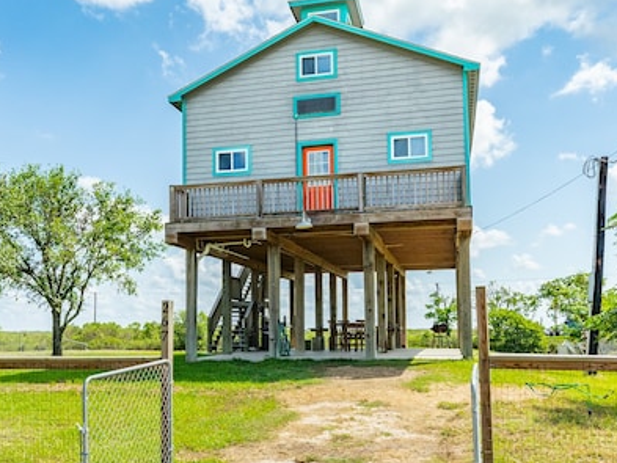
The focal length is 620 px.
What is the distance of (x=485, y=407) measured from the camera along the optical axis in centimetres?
552

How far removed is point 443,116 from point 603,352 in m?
8.58

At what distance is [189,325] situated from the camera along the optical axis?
1608 centimetres

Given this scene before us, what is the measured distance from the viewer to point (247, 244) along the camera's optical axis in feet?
53.0

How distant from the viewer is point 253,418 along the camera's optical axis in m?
8.56

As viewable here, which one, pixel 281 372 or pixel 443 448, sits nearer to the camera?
pixel 443 448

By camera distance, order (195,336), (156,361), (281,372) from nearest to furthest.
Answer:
(156,361) → (281,372) → (195,336)

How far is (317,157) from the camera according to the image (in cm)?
1692

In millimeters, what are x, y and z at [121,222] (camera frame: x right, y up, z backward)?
(-7402, 373, -24225)

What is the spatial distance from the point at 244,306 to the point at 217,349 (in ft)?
8.74

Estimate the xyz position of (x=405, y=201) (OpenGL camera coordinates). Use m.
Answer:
(2.30, 0.70, -14.91)

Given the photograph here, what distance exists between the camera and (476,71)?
16.4 meters

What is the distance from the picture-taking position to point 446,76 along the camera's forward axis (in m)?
16.4

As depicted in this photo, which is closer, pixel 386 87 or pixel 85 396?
pixel 85 396

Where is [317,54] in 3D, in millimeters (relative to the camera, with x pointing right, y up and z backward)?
(244, 4901, -17342)

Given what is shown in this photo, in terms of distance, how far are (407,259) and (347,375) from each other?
46.1 feet

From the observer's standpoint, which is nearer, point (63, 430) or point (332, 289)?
point (63, 430)

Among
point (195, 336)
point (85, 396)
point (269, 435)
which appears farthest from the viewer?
point (195, 336)

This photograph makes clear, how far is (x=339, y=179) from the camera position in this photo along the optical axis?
15297 mm

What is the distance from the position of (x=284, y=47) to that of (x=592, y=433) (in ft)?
43.3

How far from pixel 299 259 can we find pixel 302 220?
160 inches

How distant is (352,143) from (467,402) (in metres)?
8.77

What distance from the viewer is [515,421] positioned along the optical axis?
27.1 ft
